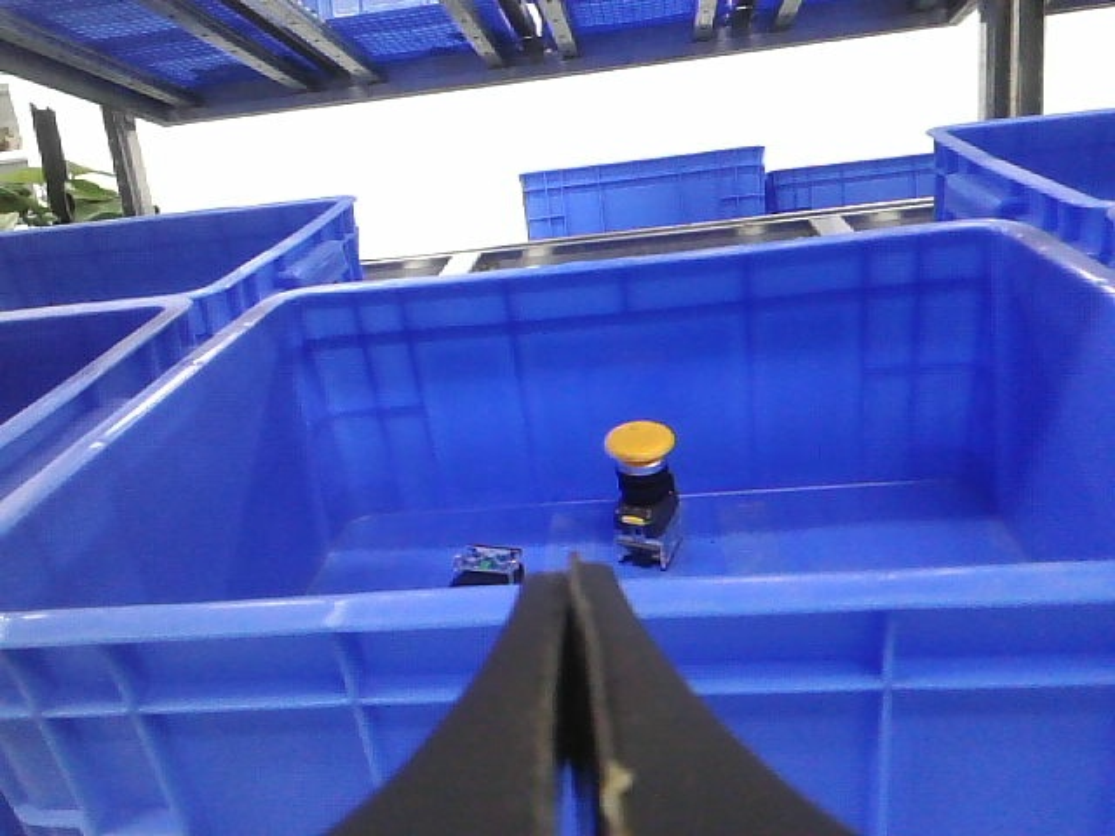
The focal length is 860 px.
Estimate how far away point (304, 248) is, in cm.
69.0
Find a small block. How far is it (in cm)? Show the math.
Position in the image: (485, 561)
Edges: (453, 566), (523, 566)
Apparent size = 523 - 453 = 70 px
Physical size ≈ 3.8 cm
Depth = focal length * physical size / apparent size = 860 * 3.8 / 70 = 46.7 cm
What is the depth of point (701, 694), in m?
0.224
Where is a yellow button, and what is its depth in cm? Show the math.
Position in the image: (640, 446)
Edges: (605, 444), (675, 444)
Apparent size = 675 - 605 = 70 px
Physical size ≈ 3.8 cm
Depth = focal length * physical size / apparent size = 860 * 3.8 / 70 = 46.7 cm
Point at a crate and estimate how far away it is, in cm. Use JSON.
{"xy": [263, 613], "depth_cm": 22.7}
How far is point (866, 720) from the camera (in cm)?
22.3
